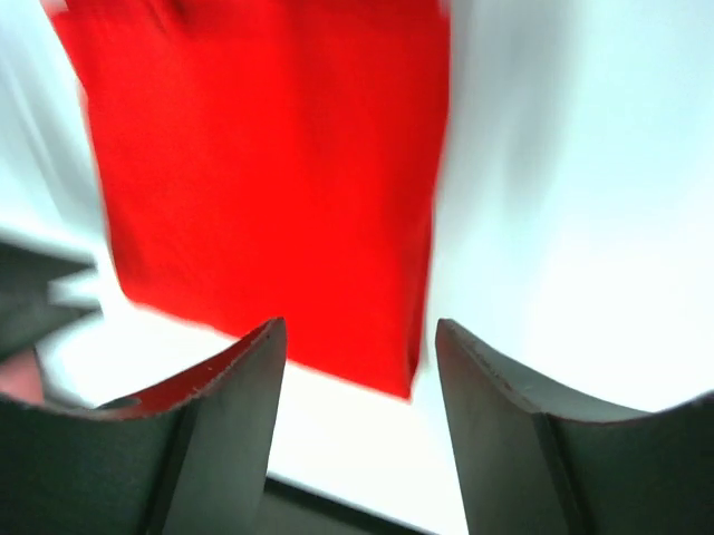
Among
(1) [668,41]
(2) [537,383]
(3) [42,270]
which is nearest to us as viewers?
(2) [537,383]

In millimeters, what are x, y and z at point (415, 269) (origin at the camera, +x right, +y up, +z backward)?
(26, 1, -213)

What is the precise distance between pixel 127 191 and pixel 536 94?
24.9cm

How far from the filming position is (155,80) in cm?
22.9

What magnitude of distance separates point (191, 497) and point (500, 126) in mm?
162

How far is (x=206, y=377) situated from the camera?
0.09 metres

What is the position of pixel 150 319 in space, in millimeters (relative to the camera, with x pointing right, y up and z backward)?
(-176, -40, -360)

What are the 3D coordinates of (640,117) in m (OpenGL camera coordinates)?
(0.097, 0.054, -0.151)

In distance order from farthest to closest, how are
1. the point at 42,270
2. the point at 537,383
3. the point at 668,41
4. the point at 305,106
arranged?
1. the point at 42,270
2. the point at 305,106
3. the point at 668,41
4. the point at 537,383

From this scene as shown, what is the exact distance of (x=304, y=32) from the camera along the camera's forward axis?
17.9 cm

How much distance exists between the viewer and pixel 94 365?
17.79 inches

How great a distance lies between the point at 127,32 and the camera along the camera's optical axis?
22.3 centimetres

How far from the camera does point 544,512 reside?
64 mm

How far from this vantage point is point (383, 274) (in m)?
0.22

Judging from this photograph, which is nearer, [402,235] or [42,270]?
[402,235]

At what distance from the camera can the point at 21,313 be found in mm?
253

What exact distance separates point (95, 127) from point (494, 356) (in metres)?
0.28

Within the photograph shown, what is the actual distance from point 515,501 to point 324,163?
165 mm

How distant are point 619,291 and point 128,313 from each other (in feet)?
1.19

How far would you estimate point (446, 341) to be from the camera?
0.420ft

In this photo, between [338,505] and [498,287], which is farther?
[338,505]

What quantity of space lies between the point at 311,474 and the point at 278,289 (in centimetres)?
19.4

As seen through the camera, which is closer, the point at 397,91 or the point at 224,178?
the point at 397,91
